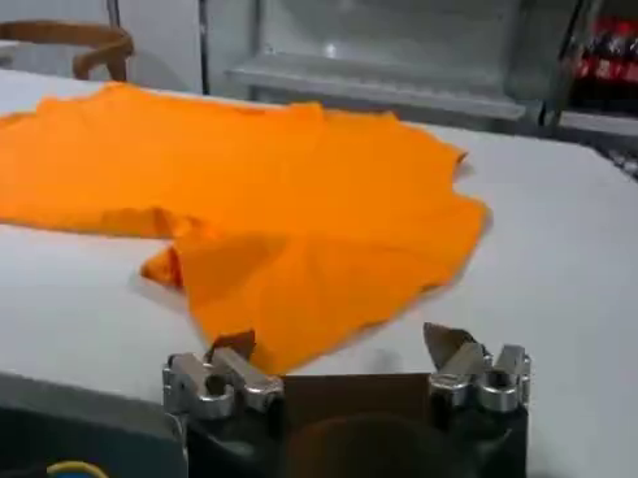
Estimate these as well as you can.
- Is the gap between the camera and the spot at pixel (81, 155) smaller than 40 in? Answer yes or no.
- Yes
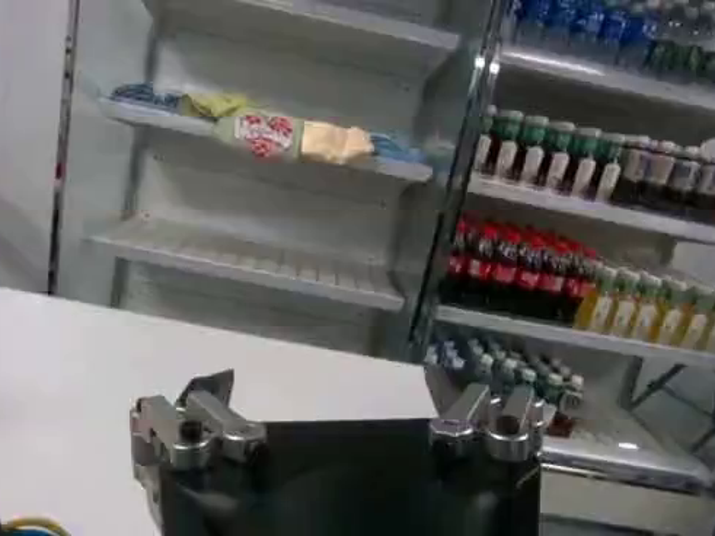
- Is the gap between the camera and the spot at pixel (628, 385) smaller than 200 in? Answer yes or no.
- Yes
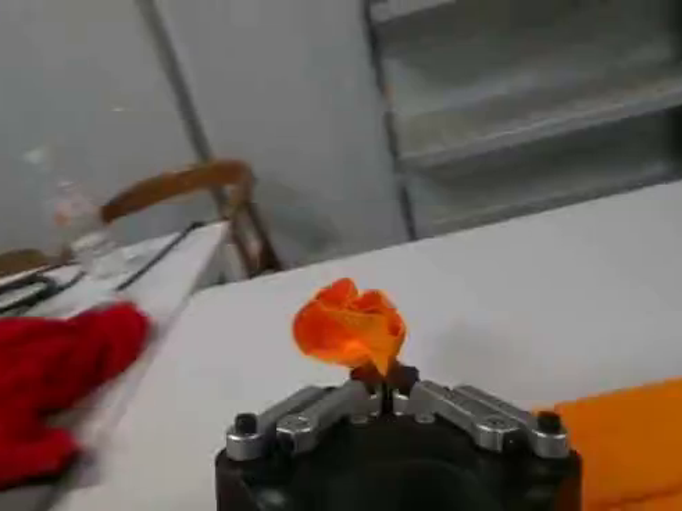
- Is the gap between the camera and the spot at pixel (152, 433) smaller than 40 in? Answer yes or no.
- Yes
